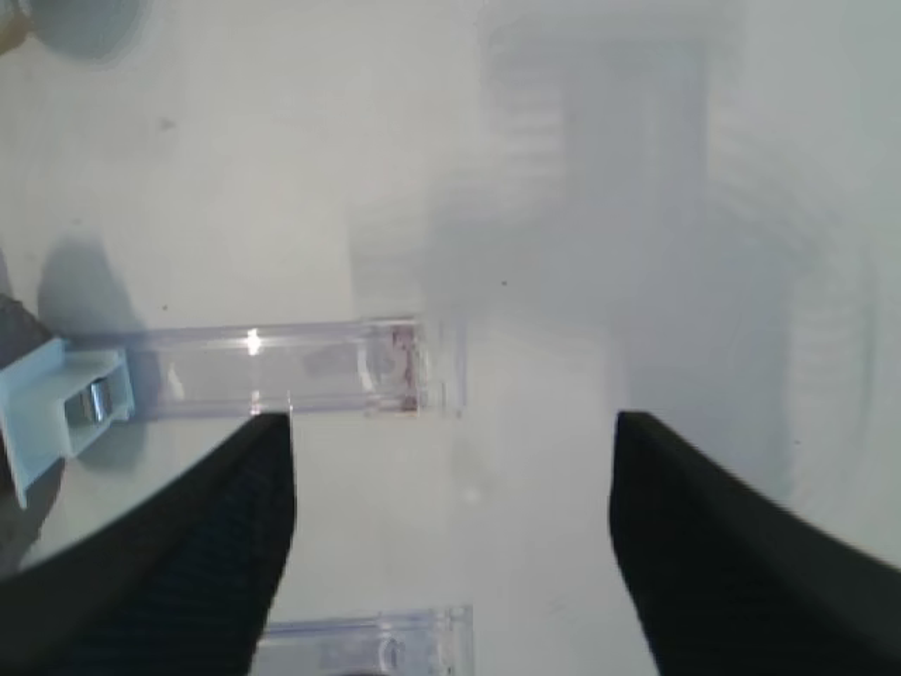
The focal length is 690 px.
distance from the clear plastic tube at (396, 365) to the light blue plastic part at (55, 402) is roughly 11cm
